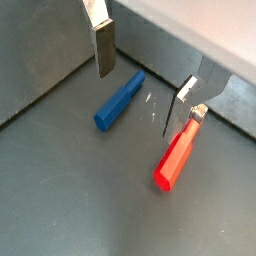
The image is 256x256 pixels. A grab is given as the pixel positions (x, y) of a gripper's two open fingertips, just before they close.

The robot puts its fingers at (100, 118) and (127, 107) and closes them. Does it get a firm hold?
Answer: No

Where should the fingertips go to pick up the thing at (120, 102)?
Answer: [[104, 103], [125, 123]]

